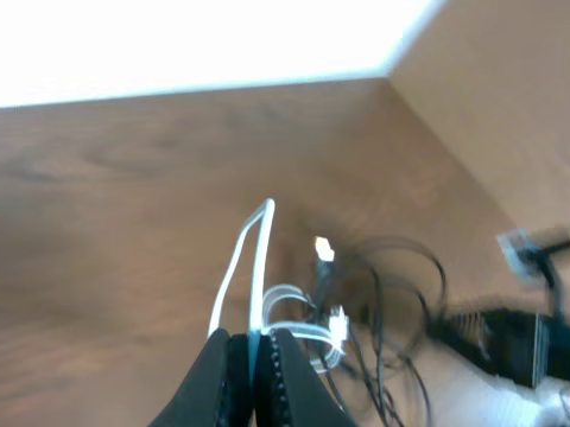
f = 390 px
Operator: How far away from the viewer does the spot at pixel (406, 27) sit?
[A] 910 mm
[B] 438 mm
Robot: [A] 910 mm
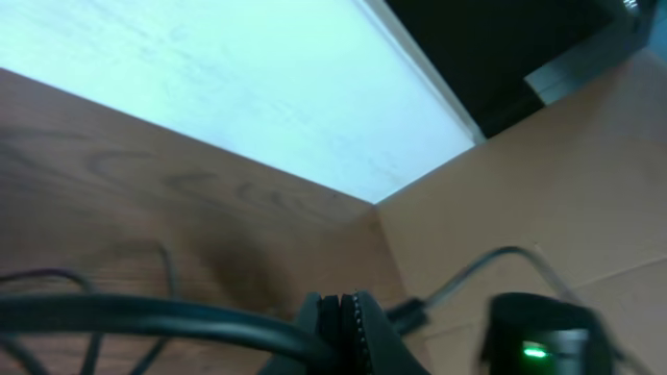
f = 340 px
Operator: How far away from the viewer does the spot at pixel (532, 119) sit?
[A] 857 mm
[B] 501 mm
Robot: [A] 857 mm
